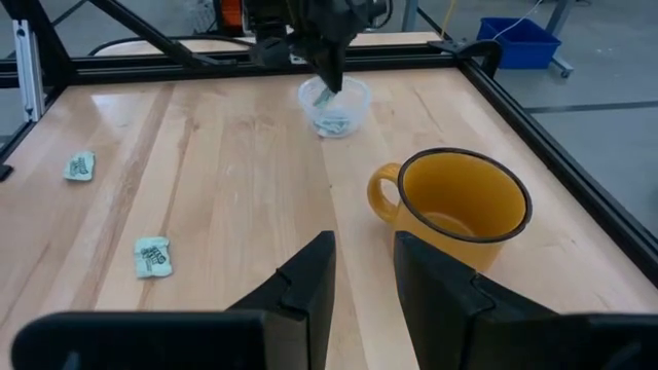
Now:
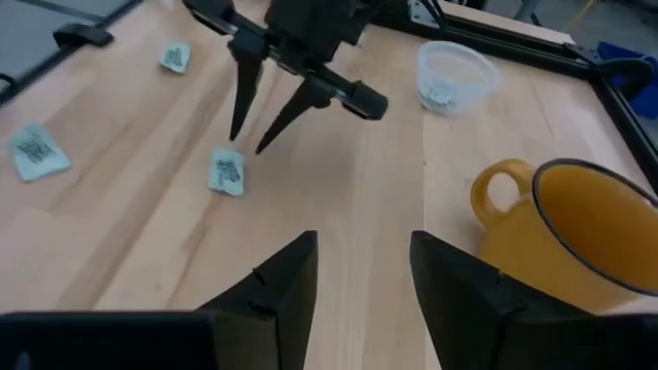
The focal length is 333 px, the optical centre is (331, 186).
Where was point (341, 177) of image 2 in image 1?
[259, 224]
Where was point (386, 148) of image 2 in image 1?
[294, 185]
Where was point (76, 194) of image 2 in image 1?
[5, 332]
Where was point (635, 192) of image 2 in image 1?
[484, 161]
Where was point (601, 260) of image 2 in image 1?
[486, 219]
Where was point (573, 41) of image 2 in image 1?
[437, 36]
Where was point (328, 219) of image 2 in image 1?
[256, 267]
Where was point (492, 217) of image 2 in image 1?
[392, 213]
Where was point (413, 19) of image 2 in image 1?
[293, 61]
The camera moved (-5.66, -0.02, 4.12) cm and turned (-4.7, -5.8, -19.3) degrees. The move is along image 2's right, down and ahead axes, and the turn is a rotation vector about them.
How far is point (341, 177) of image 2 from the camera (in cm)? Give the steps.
In image 1: (259, 224)
Lens distortion: small
With the camera's turn undone = (259, 224) rotated by (4.7, 5.8, 19.3) degrees = (289, 177)
Shift in x = 289 - 341 = -52 px
Pixels from centre = 289 - 331 = -42 px
Depth = (focal length * move right - pixels from centre * move ahead) / shift = (333 * (-5.66) - (-42) * 4.12) / (-52) = (-1884.78 - (-173.04)) / (-52) = -1711.74 / (-52) = 32.9 cm
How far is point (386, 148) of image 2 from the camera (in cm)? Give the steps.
In image 1: (294, 185)
Lens distortion: small
With the camera's turn undone = (294, 185) rotated by (4.7, 5.8, 19.3) degrees = (334, 152)
Shift in x = 334 - 386 = -52 px
Pixels from centre = 334 - 331 = 3 px
Depth = (focal length * move right - pixels from centre * move ahead) / shift = (333 * (-5.66) - 3 * 4.12) / (-52) = (-1884.78 - 12.36) / (-52) = -1897.14 / (-52) = 36.5 cm
